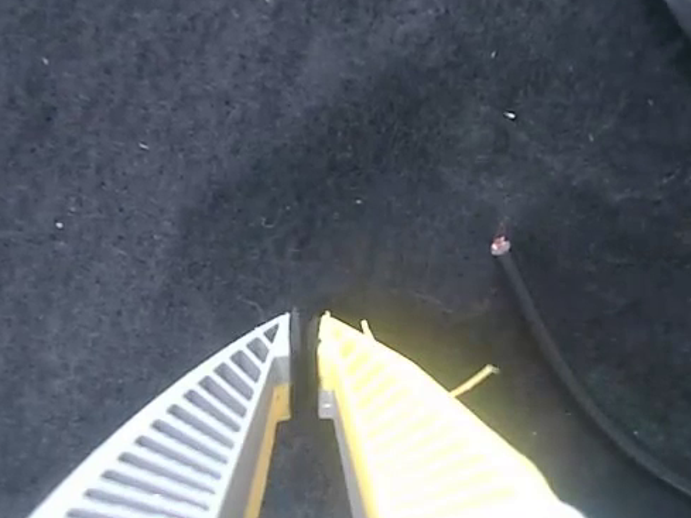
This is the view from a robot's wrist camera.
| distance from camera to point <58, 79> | 4.8 inches |
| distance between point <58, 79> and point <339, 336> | 2.8 inches |
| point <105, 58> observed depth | 4.7 inches |
